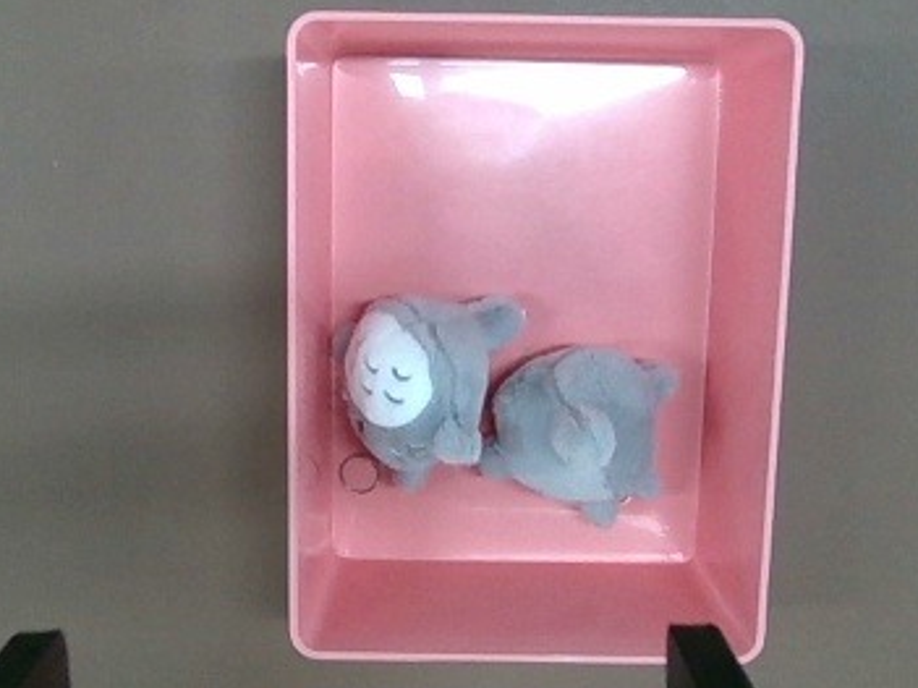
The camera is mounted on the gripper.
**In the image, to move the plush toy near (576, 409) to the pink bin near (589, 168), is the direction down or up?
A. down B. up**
B

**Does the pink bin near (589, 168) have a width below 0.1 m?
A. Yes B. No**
B

